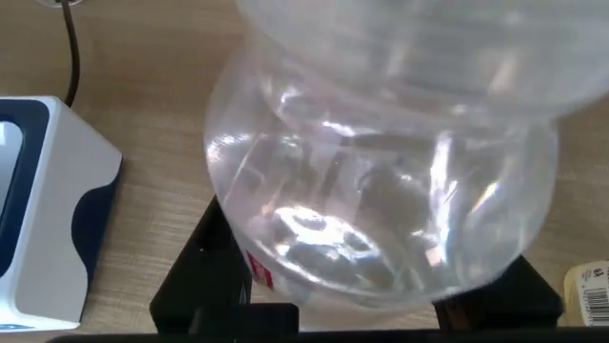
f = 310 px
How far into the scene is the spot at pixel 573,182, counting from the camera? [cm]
23 centimeters

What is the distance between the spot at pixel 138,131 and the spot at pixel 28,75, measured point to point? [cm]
11 centimeters

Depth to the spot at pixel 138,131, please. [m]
0.24 meters

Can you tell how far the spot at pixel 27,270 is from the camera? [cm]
14 centimeters

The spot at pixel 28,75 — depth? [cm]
25 centimeters

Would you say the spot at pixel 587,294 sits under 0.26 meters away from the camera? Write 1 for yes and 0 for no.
1

